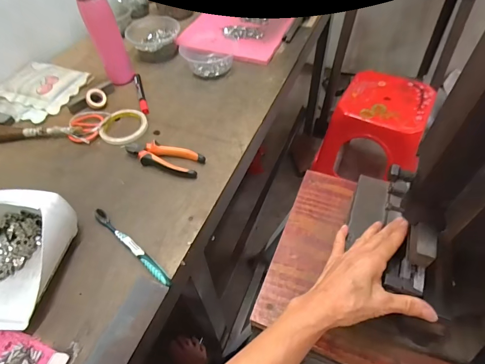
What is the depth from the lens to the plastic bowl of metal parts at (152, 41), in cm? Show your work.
Edge pixels: (124, 31), (180, 31)
True span across the line of sight ≈ 14.3 cm
Span in pixels = 180 - 124 = 56 px
Focal length ≈ 320 px
Depth = focal length · true span / span in pixels = 320 · 14.3 / 56 = 81.7 cm
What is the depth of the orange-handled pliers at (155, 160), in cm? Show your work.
Edge pixels: (133, 143), (204, 164)
True span across the line of sight ≈ 13.6 cm
Span in pixels = √((204 - 133)² + (164 - 143)²) = 74 px
Depth = focal length · true span / span in pixels = 320 · 13.6 / 74 = 58.8 cm
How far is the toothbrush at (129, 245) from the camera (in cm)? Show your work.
Edge pixels: (95, 210), (170, 285)
True span across the line of sight ≈ 16.2 cm
Span in pixels = √((170 - 95)² + (285 - 210)²) = 106 px
Depth = focal length · true span / span in pixels = 320 · 16.2 / 106 = 48.9 cm
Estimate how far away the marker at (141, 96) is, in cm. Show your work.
Edge pixels: (135, 74), (146, 114)
True span across the line of sight ≈ 9.5 cm
Span in pixels = √((146 - 135)² + (114 - 74)²) = 41 px
Depth = focal length · true span / span in pixels = 320 · 9.5 / 41 = 74.1 cm
